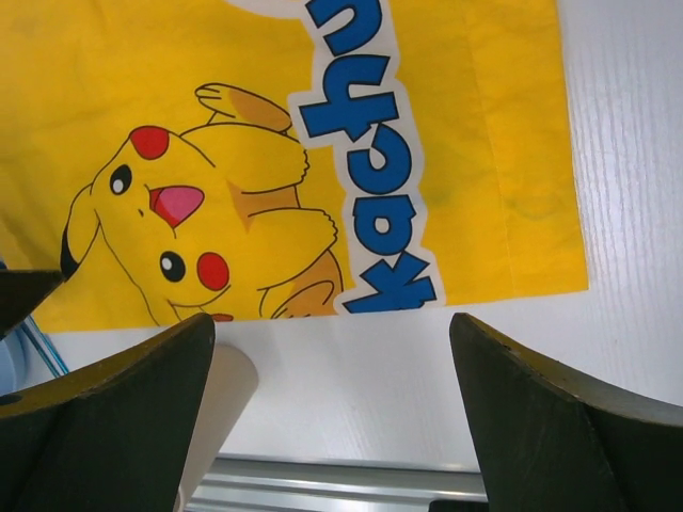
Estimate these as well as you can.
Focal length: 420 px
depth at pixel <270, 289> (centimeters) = 35
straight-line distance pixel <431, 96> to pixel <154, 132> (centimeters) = 22
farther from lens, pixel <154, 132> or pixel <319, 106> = pixel <154, 132>
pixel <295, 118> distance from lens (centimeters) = 29
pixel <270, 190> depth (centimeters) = 32
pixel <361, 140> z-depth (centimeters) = 28
